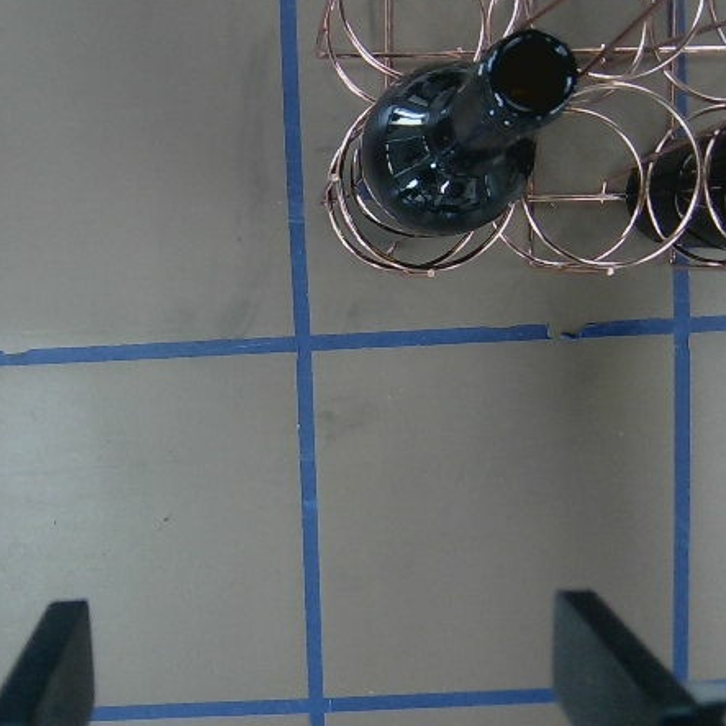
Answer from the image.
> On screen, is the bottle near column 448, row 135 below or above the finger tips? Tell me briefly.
The bottle near column 448, row 135 appears above the finger tips in the 2D image.
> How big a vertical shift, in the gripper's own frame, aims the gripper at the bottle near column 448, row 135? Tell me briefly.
Shift 119 millimeters up to line up.
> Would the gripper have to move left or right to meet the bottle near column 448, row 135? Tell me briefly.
I'm going with right.
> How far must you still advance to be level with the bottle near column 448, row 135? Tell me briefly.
123 millimeters more.
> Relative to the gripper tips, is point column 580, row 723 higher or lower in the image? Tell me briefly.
In the image, point column 580, row 723 appears lower than the gripper tips.
